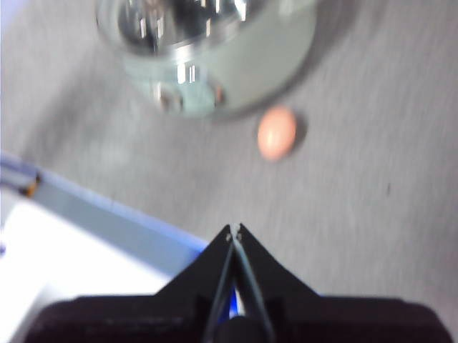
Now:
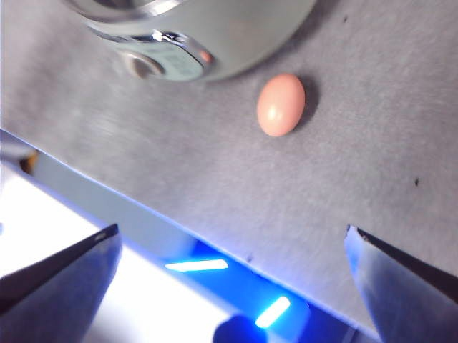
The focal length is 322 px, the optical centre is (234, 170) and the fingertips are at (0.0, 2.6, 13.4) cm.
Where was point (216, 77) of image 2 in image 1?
[224, 111]
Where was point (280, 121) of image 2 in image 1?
[276, 146]
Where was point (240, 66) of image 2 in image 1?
[243, 103]
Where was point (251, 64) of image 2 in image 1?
[253, 101]
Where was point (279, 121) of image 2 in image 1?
[276, 147]
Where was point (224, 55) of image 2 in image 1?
[233, 91]
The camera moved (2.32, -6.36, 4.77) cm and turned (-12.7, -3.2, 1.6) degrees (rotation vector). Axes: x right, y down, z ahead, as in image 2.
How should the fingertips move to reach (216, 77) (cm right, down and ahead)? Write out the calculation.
In image 1: (224, 111)
Lens distortion: small
With the camera's turn undone = (224, 111) rotated by (12.7, 3.2, -1.6) degrees = (239, 33)
Shift in y = 33 − 77 = -44 px
Pixels from centre = 33 − 170 = -137 px
Depth = (focal length × move down − pixels from centre × move ahead) ÷ shift = (322 × (-6.36) − (-137) × 4.77) ÷ (-44) = (-2047.92 − (-653.49)) ÷ (-44) = -1394.43 ÷ (-44) = 31.7 cm
Right of the camera = (x − centre x) × depth ÷ focal length = (216 − 234) × 31.7 ÷ 322 = -1.8 cm
Down from the camera = (y − centre y) × depth ÷ focal length = (77 − 170) × 31.7 ÷ 322 = -9.2 cm
Offset = (right, down, depth) − fingertips = (-1.8, -9.2, 31.7) − (0.0, 2.6, 13.4) = (-1.8, -11.8, 18.3) cm
Would closing now pinch that exact spot? no
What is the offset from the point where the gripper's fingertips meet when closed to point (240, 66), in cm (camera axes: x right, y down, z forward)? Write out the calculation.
In image 1: (243, 103)
Lens distortion: small
With the camera's turn undone = (243, 103) rotated by (12.7, 3.2, -1.6) degrees = (259, 23)
Shift in y = 23 − 66 = -43 px
Pixels from centre = 23 − 170 = -147 px
Depth = (focal length × move down − pixels from centre × move ahead) ÷ shift = (322 × (-6.36) − (-147) × 4.77) ÷ (-43) = (-2047.92 − (-701.19)) ÷ (-43) = -1346.73 ÷ (-43) = 31.3 cm
Right of the camera = (x − centre x) × depth ÷ focal length = (240 − 234) × 31.3 ÷ 322 = 0.6 cm
Down from the camera = (y − centre y) × depth ÷ focal length = (66 − 170) × 31.3 ÷ 322 = -10.1 cm
Offset = (right, down, depth) − fingertips = (0.6, -10.1, 31.3) − (0.0, 2.6, 13.4) = (0.6, -12.7, 17.9) cm
Would closing now pinch that exact spot? no
